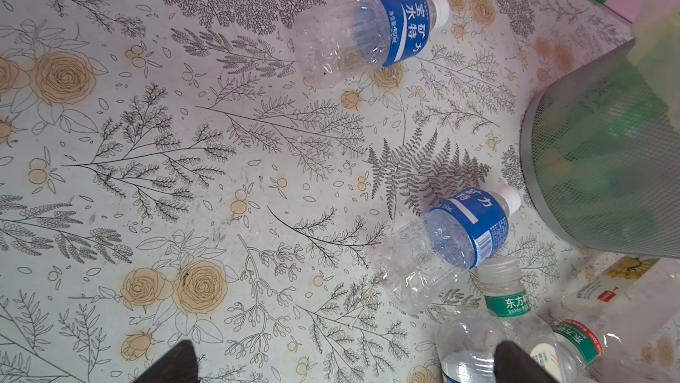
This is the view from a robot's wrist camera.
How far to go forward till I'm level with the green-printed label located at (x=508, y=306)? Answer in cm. 15.4
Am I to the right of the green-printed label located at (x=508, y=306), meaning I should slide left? no
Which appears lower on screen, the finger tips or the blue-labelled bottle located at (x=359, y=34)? the finger tips
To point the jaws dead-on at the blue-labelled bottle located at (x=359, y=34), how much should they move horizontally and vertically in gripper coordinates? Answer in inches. 0.5 right, then 3.0 up
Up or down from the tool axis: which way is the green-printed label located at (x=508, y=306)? down
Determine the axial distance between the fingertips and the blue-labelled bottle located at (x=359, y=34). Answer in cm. 22.0
